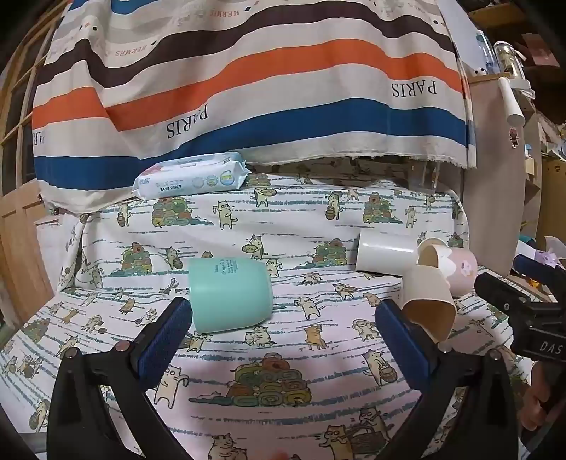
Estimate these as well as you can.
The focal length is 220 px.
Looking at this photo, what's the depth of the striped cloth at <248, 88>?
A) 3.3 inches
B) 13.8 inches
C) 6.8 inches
B
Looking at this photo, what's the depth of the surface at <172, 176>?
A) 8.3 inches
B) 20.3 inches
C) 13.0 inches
C
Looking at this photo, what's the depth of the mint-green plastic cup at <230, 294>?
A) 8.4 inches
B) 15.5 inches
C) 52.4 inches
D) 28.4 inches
A
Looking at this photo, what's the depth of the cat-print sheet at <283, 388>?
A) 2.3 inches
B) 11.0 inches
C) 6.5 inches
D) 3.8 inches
C
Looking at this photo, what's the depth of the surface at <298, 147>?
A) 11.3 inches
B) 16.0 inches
B
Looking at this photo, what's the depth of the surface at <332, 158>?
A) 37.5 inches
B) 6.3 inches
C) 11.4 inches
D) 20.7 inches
D
